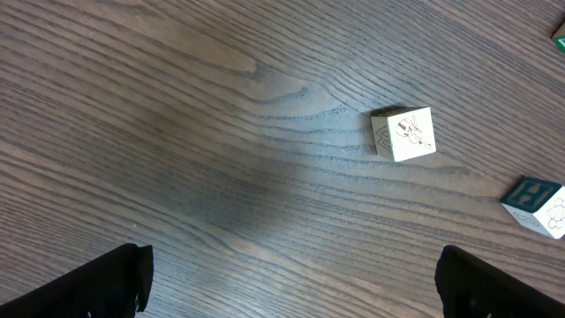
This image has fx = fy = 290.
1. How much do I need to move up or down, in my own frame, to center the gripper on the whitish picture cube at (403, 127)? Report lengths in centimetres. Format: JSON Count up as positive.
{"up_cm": 0.8}
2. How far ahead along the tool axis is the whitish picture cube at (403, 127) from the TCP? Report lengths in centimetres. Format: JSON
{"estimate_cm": 10.8}
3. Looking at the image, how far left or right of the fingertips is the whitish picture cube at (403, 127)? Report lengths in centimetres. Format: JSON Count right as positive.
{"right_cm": 7.9}
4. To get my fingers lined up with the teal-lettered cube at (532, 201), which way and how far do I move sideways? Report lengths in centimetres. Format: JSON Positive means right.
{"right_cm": 18.9}
